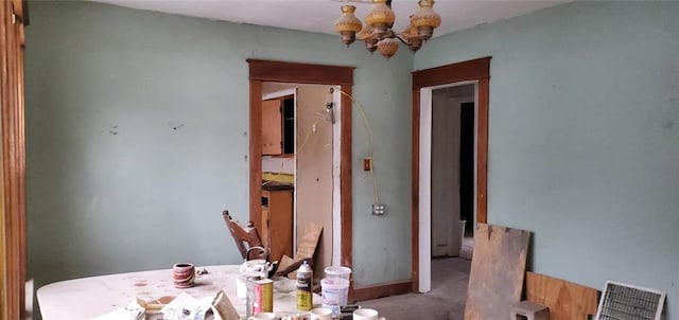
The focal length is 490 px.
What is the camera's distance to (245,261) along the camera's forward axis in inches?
101

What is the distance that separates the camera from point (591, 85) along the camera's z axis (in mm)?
3240

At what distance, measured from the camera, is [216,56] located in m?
3.88

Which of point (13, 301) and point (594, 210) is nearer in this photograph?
point (13, 301)

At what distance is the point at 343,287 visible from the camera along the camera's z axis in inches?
77.0

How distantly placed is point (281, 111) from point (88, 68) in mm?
2488

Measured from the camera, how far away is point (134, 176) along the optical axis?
360cm

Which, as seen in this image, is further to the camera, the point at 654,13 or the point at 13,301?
the point at 654,13

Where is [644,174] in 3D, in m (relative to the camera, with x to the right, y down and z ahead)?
(1.85, 0.09, 2.96)

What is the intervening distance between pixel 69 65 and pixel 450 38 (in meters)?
3.03

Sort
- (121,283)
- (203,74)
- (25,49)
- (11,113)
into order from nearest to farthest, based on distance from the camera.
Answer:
(11,113), (121,283), (25,49), (203,74)

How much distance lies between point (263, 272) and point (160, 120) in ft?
6.20

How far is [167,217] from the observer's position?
3.72 m

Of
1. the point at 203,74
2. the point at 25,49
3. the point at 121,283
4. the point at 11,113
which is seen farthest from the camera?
the point at 203,74

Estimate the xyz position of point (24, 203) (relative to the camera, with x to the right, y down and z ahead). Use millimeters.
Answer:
(-1810, 253, 2809)

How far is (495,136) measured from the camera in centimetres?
392

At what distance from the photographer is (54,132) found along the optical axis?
10.9 feet

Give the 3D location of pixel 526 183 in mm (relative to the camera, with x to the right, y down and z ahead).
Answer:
(1412, 180, 3682)

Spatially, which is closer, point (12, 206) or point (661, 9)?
point (12, 206)

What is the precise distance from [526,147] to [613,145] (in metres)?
0.66

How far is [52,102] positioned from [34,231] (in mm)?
883

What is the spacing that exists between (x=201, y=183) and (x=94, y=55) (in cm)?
119

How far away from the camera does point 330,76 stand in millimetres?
4371
